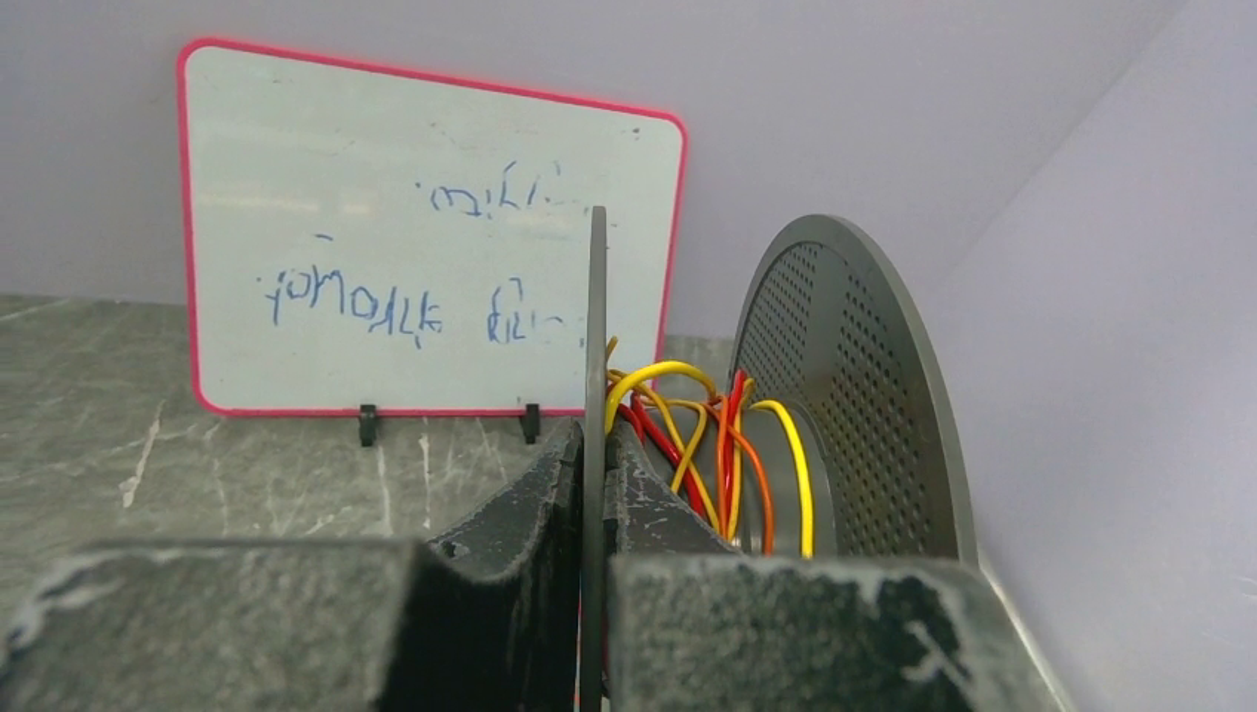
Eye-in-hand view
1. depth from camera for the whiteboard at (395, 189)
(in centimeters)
54.3 centimeters
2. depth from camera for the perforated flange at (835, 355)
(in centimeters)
17.2 centimeters
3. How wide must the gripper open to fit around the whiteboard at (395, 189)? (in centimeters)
29.8 centimeters
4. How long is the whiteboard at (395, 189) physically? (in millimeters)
419 millimeters
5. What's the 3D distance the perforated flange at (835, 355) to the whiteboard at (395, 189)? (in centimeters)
47.3 centimeters
